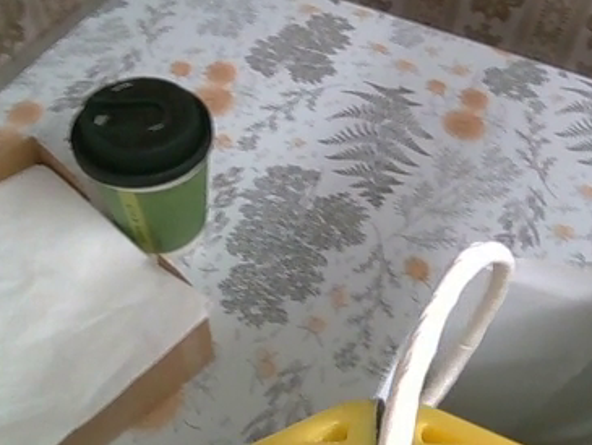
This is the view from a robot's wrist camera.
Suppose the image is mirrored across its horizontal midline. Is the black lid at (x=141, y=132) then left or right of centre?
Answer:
left
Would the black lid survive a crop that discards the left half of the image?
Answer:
no
